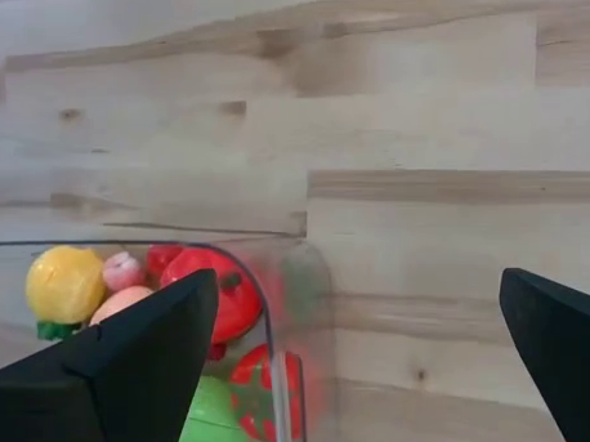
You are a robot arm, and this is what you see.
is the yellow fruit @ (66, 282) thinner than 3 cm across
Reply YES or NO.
NO
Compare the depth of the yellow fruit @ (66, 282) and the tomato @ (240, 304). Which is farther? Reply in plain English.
The yellow fruit is the farther one.
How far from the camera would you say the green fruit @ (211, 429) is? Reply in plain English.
Roughly 24.8 cm from the viewpoint.
